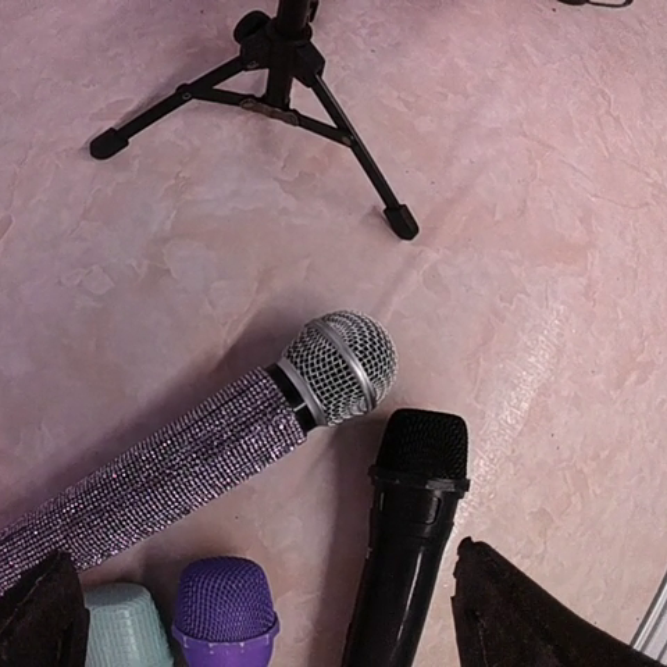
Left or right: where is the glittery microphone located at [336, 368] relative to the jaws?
Going by the photo, right.
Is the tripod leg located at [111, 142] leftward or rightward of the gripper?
Left, no doubt.
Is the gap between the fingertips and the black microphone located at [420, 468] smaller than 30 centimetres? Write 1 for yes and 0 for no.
1
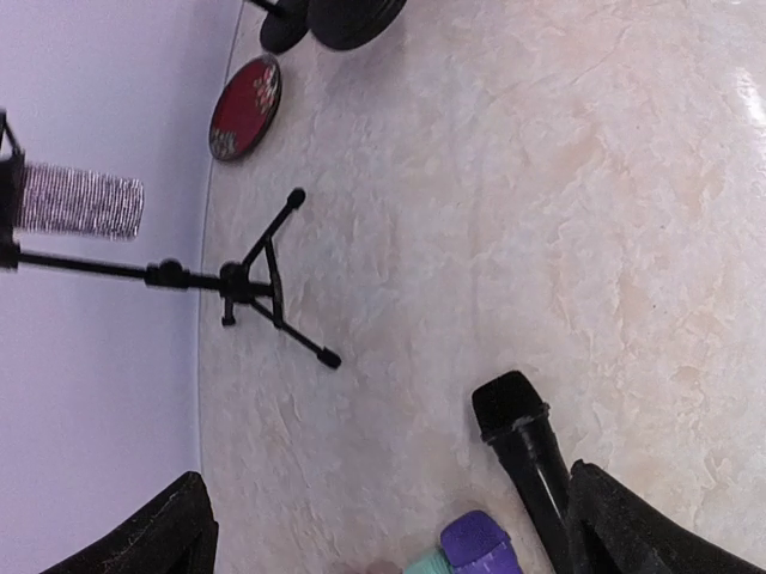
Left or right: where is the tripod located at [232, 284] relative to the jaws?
Going by the photo, left.
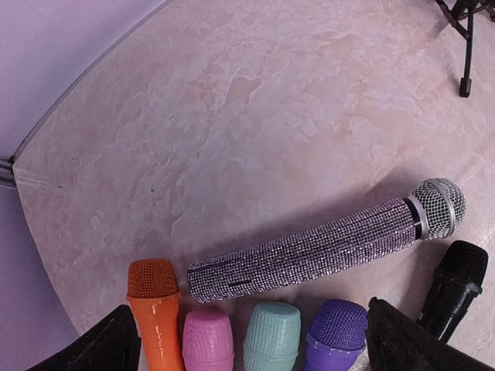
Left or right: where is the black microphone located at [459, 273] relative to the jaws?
Going by the photo, right.
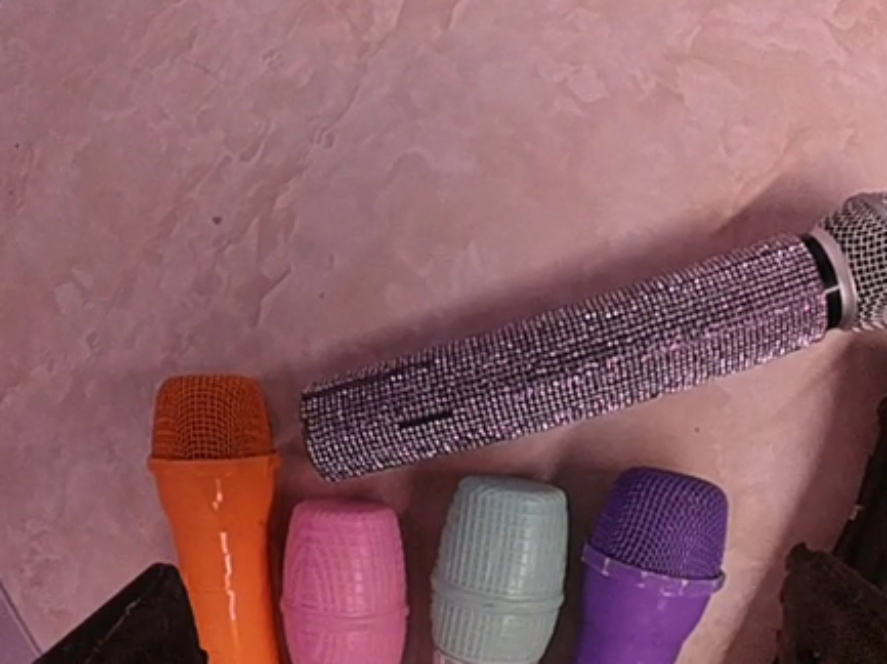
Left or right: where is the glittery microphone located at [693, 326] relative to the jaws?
Going by the photo, right.
